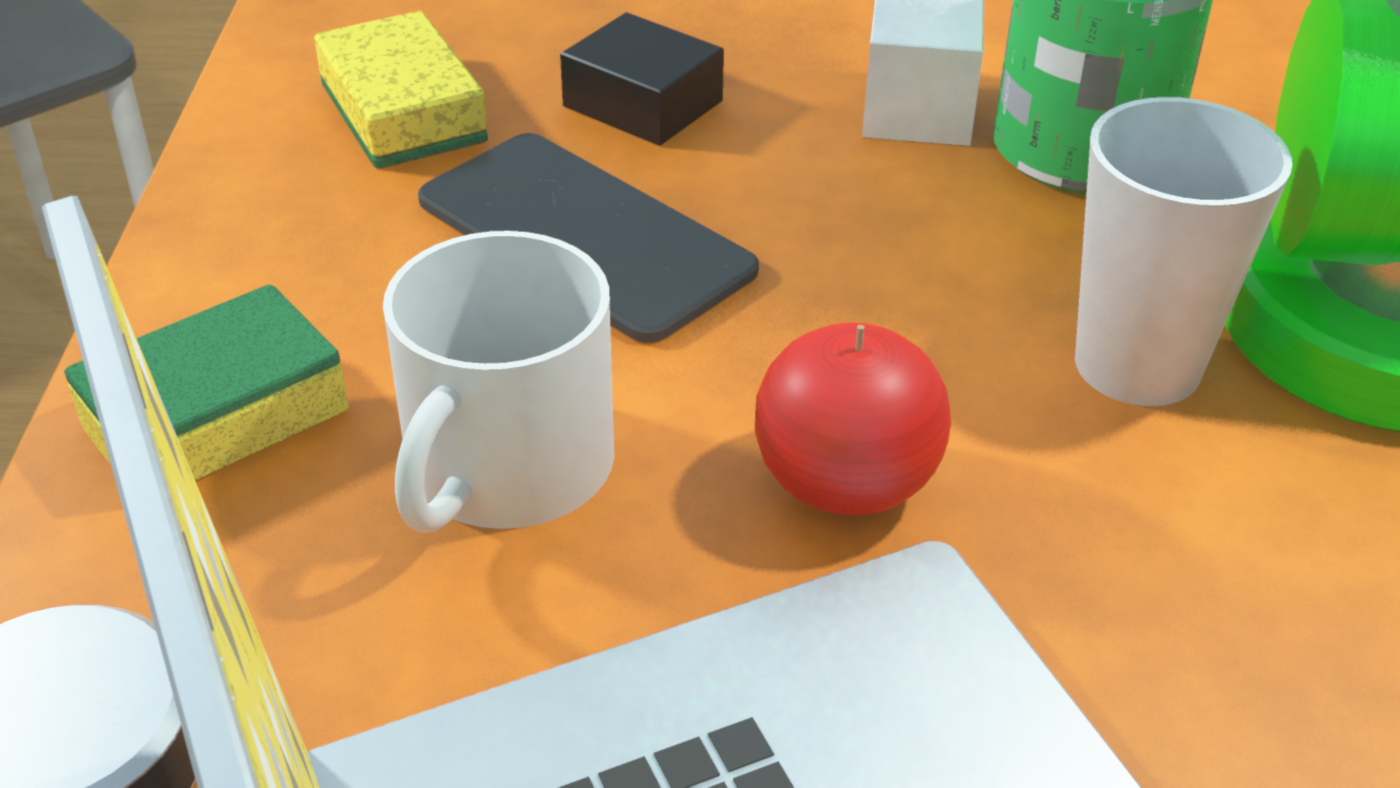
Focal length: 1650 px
Hey, how wide's the cup located at 1169,244?
[A] 0.030 m [B] 0.065 m
Answer: B
Determine the length of the cup located at 1169,244.
[A] 0.253 m [B] 0.121 m [C] 0.058 m [D] 0.027 m
Answer: B
the depth at the cup located at 1169,244?
[A] 0.609 m [B] 1.150 m
Answer: A
For my lab report, what is the width of the box located at 642,77?
[A] 0.046 m [B] 0.079 m [C] 0.139 m [D] 0.242 m
Answer: B
In the actual world, the phone located at 602,221 is how far from the sponge located at 401,89?
[A] 0.078 m [B] 0.128 m
Answer: B
